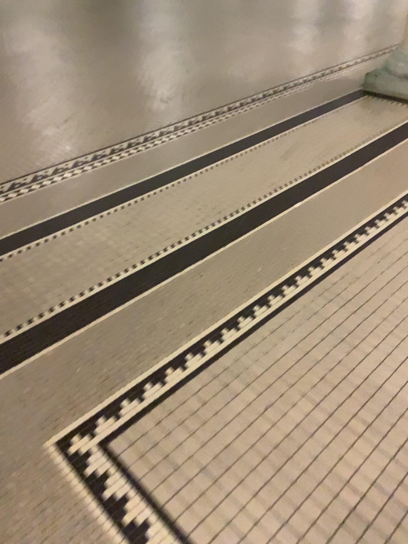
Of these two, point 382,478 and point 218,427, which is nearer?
point 382,478

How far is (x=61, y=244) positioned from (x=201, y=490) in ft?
4.00

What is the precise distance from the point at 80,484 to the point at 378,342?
0.96m

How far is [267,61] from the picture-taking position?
14.0 ft

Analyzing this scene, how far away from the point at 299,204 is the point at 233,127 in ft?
3.51

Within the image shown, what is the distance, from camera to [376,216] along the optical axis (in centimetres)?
203

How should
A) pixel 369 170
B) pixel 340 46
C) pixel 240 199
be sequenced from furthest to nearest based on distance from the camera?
pixel 340 46, pixel 369 170, pixel 240 199

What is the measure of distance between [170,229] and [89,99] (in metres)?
2.09

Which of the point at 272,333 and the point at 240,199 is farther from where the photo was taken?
the point at 240,199

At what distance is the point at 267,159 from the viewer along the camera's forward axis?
8.43 ft

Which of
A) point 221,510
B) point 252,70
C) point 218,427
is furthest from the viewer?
point 252,70

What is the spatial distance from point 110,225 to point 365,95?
97.1 inches

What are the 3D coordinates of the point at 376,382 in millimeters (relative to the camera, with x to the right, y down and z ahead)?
(503, 338, 1313)

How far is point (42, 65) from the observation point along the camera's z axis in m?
4.47

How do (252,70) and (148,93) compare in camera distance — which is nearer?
(148,93)

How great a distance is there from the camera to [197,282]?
1706 millimetres

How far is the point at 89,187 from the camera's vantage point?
236 cm

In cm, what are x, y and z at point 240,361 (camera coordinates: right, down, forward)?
(11, 29, 139)

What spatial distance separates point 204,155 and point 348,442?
187cm

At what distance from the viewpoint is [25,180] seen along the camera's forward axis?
8.03 ft

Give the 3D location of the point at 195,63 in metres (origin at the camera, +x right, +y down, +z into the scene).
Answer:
(-0.07, -1.93, 4.30)

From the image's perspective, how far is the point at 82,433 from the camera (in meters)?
1.21

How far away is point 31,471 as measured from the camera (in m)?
1.13
